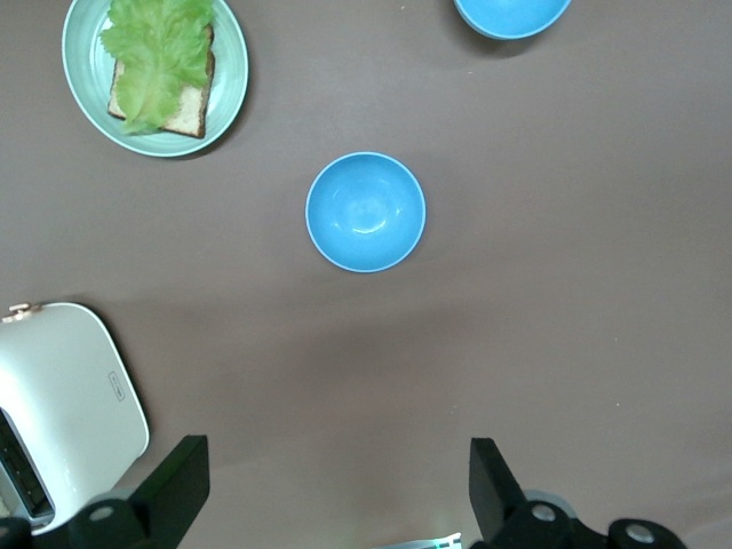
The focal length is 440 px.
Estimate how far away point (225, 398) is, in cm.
60.5
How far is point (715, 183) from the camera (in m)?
0.55
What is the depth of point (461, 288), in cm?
57.8
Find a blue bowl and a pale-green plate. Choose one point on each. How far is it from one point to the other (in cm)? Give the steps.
Blue bowl: at (364, 208), depth ≈ 54.0 cm
Pale-green plate: at (87, 62), depth ≈ 49.4 cm
Difference across the image ≈ 34.9 cm
Depth difference = 54.0 − 49.4 = 4.6 cm
Straight-line distance = √(difference across the image² + depth difference²) = √(34.9² + 4.6²) = 35.2 cm
